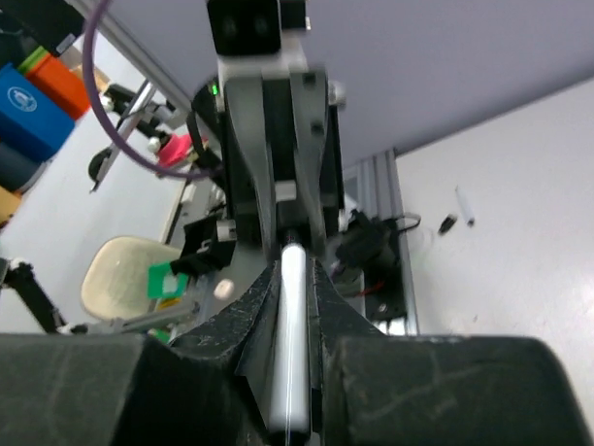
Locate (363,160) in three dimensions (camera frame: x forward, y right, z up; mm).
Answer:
(869, 153, 143)

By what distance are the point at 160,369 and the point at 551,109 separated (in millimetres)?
808

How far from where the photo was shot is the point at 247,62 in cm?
23.5

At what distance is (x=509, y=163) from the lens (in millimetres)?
644

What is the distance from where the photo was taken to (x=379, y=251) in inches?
22.80

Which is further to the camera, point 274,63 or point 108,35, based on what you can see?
point 108,35

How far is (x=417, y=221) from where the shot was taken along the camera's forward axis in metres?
0.688

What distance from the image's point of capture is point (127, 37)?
65.6cm

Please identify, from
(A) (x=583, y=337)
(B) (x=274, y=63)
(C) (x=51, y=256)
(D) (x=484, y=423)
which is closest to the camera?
(D) (x=484, y=423)

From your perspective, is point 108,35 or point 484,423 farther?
point 108,35

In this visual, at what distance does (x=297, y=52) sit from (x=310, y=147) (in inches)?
3.33

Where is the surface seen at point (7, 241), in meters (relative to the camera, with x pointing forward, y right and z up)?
(1.996, -1.496, -0.095)

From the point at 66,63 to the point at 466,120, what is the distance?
9.264 feet

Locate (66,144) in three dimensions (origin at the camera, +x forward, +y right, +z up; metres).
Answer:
(2.435, -1.461, 0.499)

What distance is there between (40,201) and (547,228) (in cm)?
246.6

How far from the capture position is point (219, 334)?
0.077 meters

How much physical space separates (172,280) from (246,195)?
127.4 cm

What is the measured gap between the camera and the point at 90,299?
1353mm

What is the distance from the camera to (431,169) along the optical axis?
0.739 metres

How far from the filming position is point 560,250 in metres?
0.517

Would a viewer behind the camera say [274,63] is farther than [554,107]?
No

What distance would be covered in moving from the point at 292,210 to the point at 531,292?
0.483m

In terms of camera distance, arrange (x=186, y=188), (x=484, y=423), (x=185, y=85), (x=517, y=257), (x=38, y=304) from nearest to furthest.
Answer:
(x=484, y=423)
(x=517, y=257)
(x=185, y=85)
(x=38, y=304)
(x=186, y=188)
